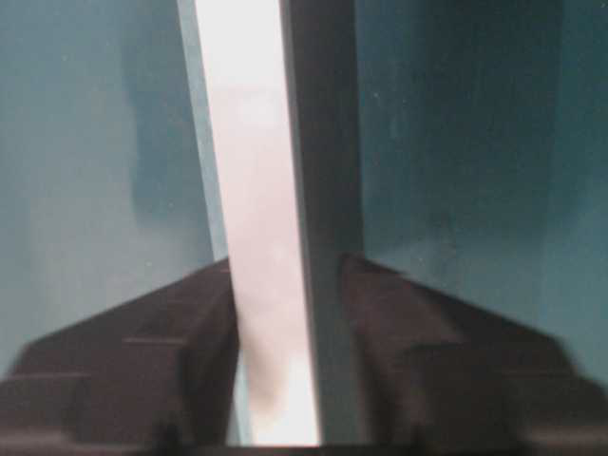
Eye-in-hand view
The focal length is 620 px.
From the viewpoint of this photo, the point at (508, 49) is 0.155 m away.
The distance between the lens and the point at (31, 210) is 0.175 m.
The depth of the point at (581, 270) is 0.176 m.
Relative to the camera, the point at (67, 97) sits at a depth of 0.164 m.
